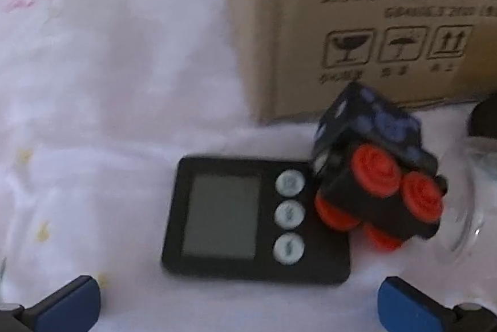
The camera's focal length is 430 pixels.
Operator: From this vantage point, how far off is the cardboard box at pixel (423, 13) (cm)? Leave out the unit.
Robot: 14.2
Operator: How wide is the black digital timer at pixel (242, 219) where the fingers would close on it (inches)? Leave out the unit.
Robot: 2.3
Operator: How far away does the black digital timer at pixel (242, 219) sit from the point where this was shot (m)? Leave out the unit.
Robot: 0.158
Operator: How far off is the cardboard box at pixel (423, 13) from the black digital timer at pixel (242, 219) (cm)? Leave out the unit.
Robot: 10.5
